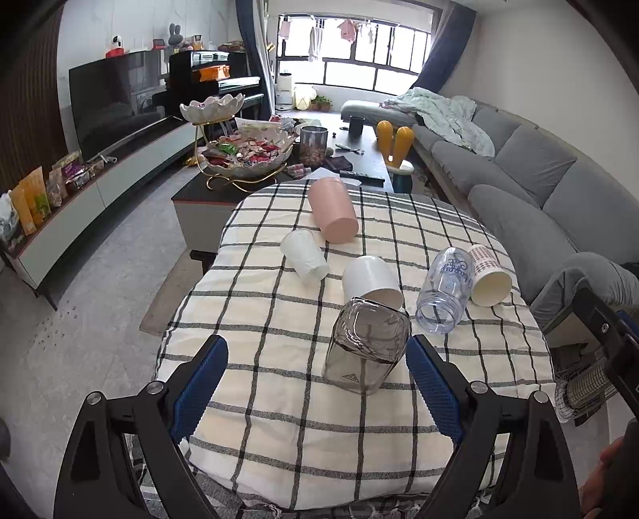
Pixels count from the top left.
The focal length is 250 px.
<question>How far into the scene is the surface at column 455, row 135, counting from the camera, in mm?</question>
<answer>About 1549 millimetres.</answer>
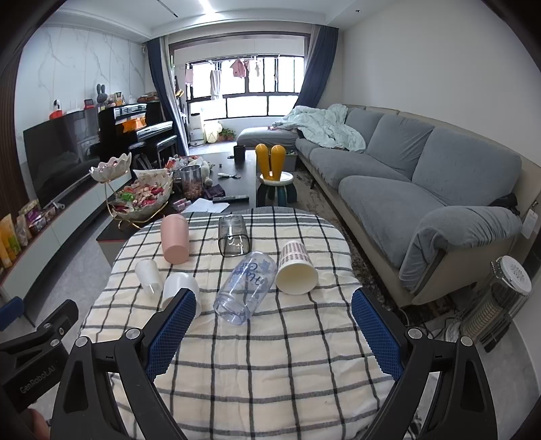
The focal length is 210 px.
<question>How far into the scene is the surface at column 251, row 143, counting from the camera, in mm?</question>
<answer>About 2421 millimetres.</answer>
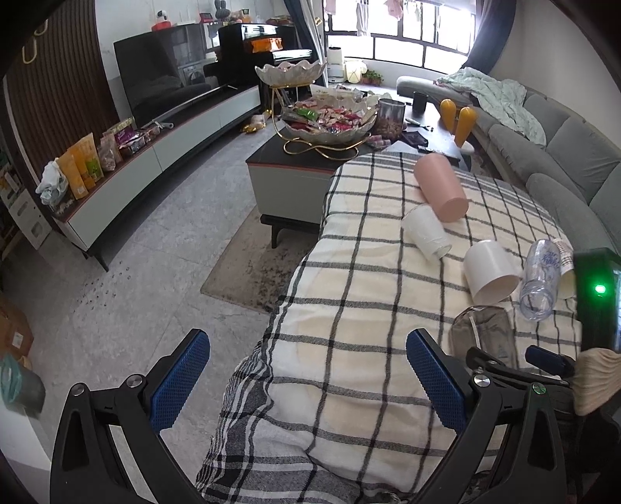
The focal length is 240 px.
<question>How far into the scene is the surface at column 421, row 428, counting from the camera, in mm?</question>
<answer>About 170 millimetres.</answer>
